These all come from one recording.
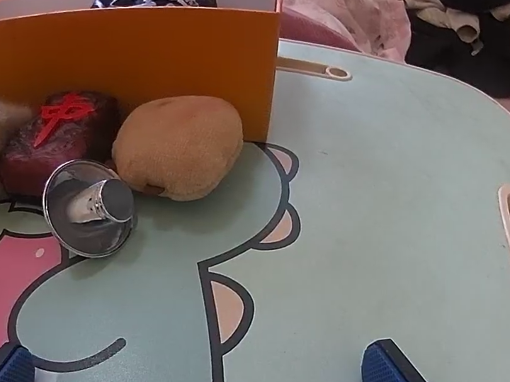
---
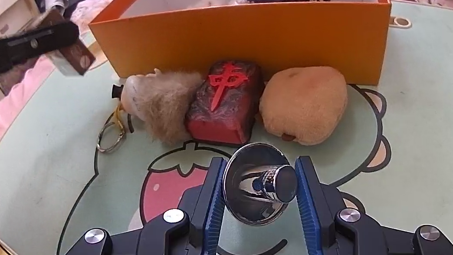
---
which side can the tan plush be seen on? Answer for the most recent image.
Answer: right
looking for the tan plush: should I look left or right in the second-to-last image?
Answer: left
